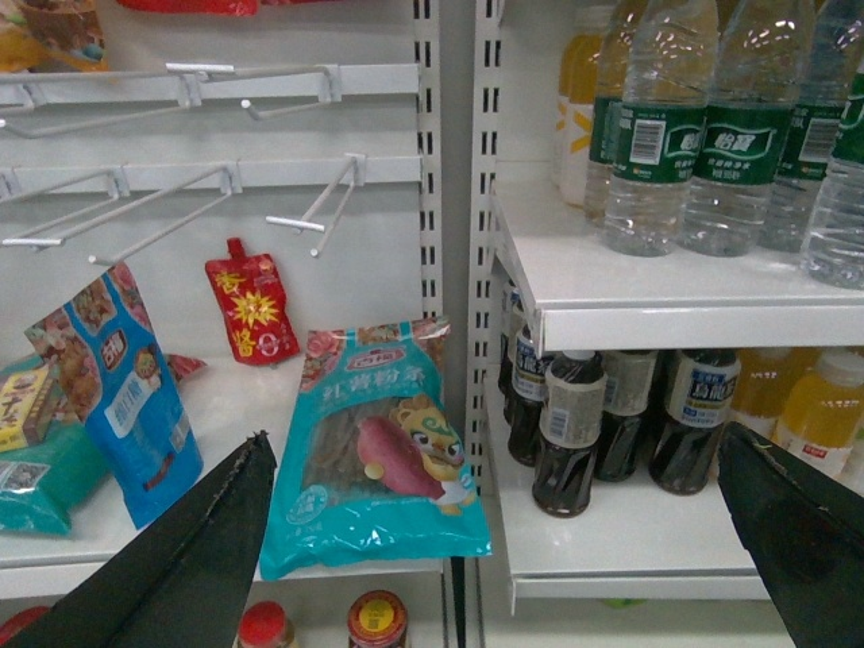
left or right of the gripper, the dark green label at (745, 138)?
Right

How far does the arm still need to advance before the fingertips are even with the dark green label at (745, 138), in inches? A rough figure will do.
14 inches

